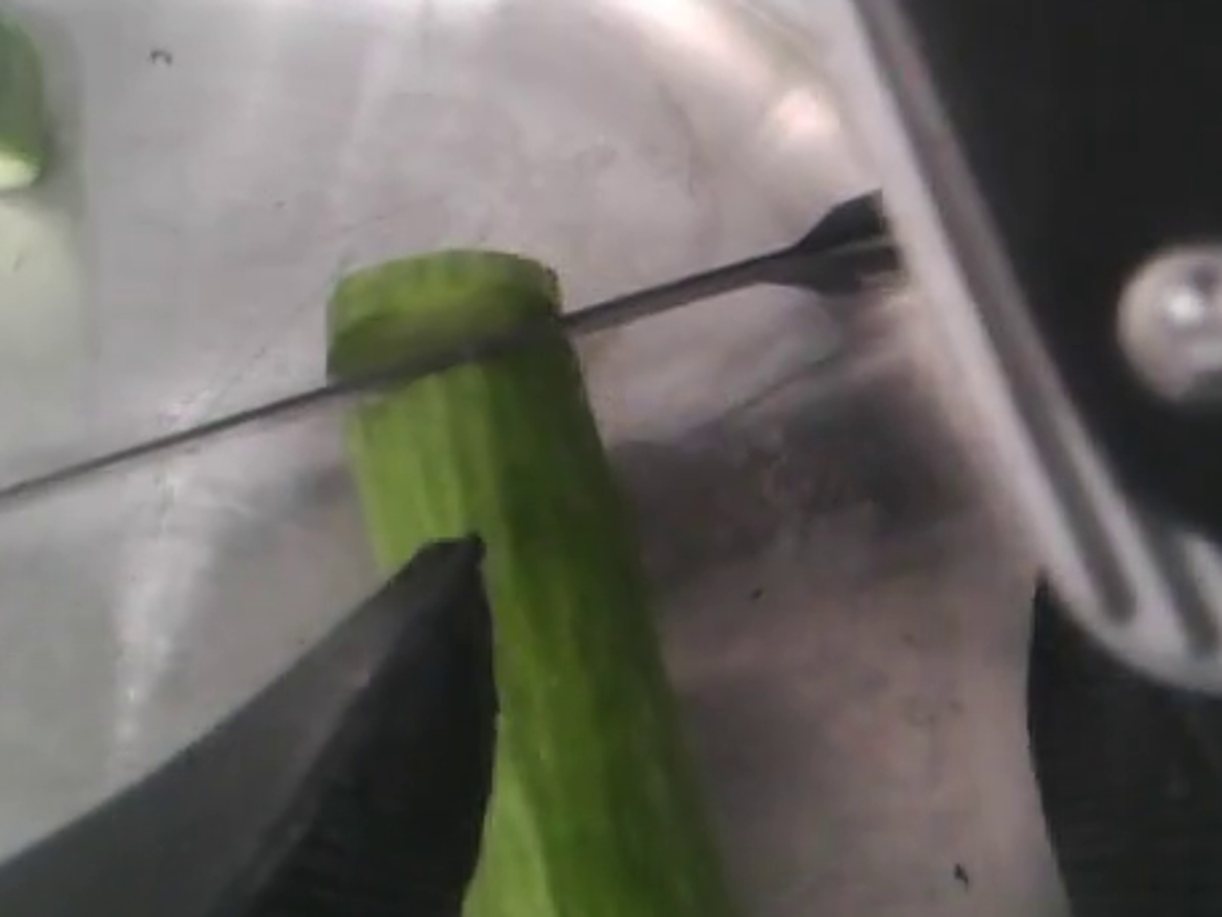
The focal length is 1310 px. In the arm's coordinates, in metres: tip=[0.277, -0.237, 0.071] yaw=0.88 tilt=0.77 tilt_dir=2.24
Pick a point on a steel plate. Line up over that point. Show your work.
Steel plate: at (220, 1)
Going straight down, the gripper lands at: (684, 687)
Gap right in the picture: about -0.068 m
Gap up in the picture: about 0.090 m
Picture right, in the arm's axes = (cos(yaw), sin(yaw)) = (cos(0.88), sin(0.88)) = (0.637, 0.771)
Picture up, in the arm's axes = (-sin(yaw), cos(yaw)) = (-0.771, 0.637)
Move = gap right * picture right + gap up * picture up = -0.068 * (0.637, 0.771) + 0.090 * (-0.771, 0.637) = (-0.113, 0.005) m
New position = tip + move = (0.277, -0.237) + (-0.113, 0.005) = (0.164, -0.232) m
Distance to move = sqrt((-0.113)^2 + 0.005^2) = 0.113 m
Already lined up (within 0.02 m)? 0.113 >= 0.02, so no
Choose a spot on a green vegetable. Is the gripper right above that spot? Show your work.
Green vegetable: at (525, 586)
Going straight down, the gripper lands at: (684, 687)
Gap right in the picture: about -0.021 m
Gap up in the picture: about 0.006 m
Picture right, in the arm's axes = (cos(yaw), sin(yaw)) = (cos(0.88), sin(0.88)) = (0.637, 0.771)
Picture up, in the arm's axes = (-sin(yaw), cos(yaw)) = (-0.771, 0.637)
Move = gap right * picture right + gap up * picture up = -0.021 * (0.637, 0.771) + 0.006 * (-0.771, 0.637) = (-0.018, -0.012) m
New position = tip + move = (0.277, -0.237) + (-0.018, -0.012) = (0.259, -0.249) m
Distance to move = sqrt((-0.018)^2 + (-0.012)^2) = 0.022 m
Lined up (within 0.02 m)? 0.022 >= 0.02, so no
